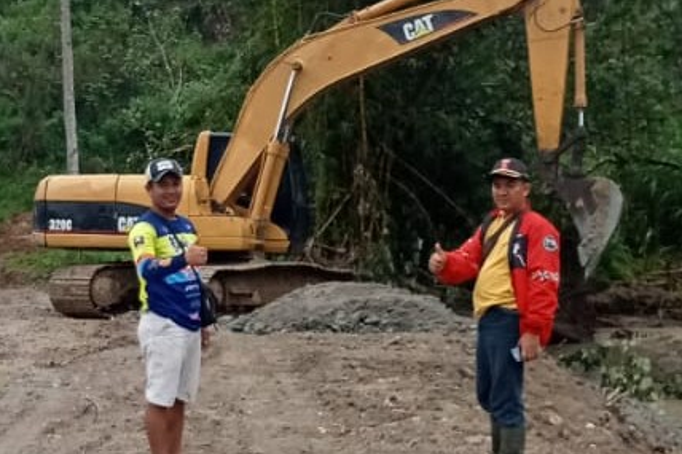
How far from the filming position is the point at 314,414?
382 inches

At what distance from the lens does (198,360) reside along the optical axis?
756 centimetres

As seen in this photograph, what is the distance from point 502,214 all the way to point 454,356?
14.1 feet

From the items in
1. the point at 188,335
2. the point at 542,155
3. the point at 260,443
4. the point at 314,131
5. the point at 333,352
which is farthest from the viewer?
the point at 314,131

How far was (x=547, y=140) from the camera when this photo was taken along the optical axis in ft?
46.8

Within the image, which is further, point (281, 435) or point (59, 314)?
point (59, 314)

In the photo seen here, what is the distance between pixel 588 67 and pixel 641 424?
7982 millimetres

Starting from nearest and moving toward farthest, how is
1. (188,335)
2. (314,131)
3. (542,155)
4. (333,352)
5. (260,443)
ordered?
(188,335) < (260,443) < (333,352) < (542,155) < (314,131)

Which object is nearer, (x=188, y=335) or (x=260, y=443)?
(x=188, y=335)

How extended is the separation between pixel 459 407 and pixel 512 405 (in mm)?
2254

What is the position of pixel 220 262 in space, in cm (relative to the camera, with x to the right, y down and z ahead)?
(-125, 36, 1529)

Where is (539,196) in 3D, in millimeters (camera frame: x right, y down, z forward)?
(2367, -361, 17562)

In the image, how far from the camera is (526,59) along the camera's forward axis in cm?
1845

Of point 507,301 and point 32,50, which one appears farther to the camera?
point 32,50

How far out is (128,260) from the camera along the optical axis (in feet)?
54.2

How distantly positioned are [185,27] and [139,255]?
24.3 m

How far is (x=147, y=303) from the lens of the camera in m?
7.36

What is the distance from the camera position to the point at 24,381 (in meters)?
11.1

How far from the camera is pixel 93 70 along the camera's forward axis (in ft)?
96.6

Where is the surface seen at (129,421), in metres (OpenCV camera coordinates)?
(-1.33, 1.22, 9.25)

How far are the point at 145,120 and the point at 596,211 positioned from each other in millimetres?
15525

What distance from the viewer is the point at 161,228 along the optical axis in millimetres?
7383

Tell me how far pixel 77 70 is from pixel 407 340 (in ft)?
59.6
